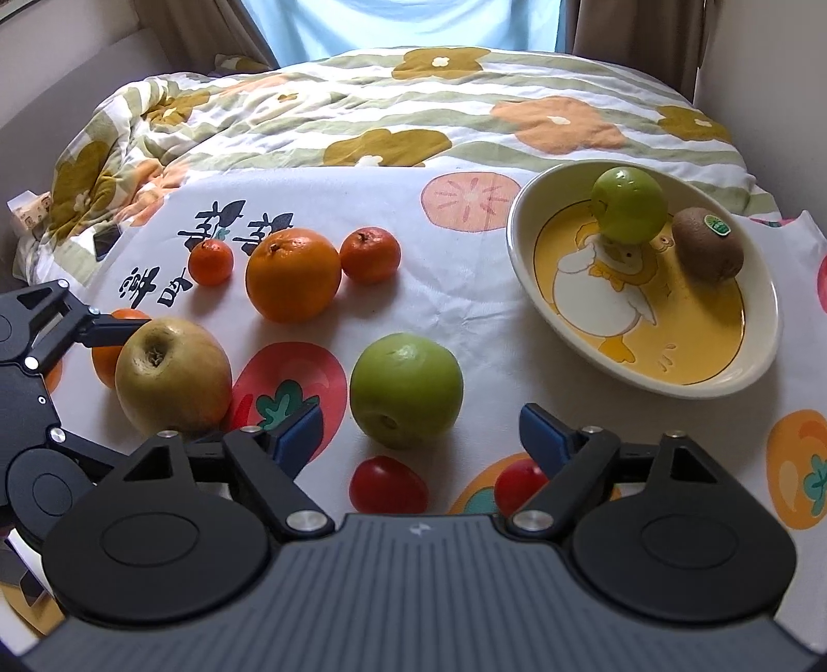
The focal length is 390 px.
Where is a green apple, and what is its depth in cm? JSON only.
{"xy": [406, 381], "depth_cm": 16.0}
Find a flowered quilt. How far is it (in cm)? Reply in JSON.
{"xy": [463, 108], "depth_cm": 76.5}
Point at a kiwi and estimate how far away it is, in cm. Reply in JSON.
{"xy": [707, 246], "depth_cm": 20.0}
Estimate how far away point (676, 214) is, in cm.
23.0
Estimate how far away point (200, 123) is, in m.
0.89
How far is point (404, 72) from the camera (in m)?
0.95
